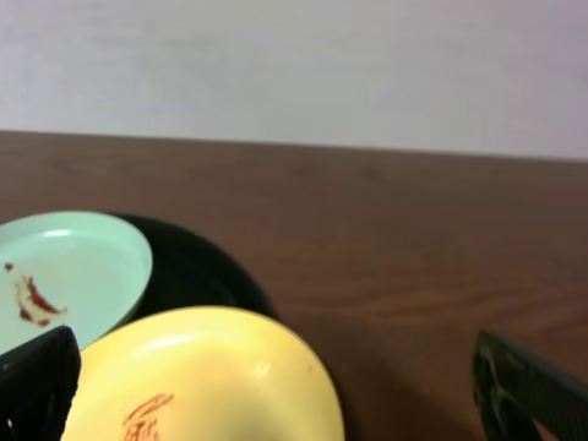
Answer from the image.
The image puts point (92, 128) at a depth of 23.0 inches.
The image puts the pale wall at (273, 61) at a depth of 21.1 inches.
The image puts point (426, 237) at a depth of 16.8 inches.
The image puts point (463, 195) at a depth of 20.1 inches.
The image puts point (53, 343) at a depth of 3.3 inches.
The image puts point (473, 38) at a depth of 21.0 inches.
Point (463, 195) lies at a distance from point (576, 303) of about 7.4 inches.
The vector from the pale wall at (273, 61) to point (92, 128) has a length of 11.5 inches.
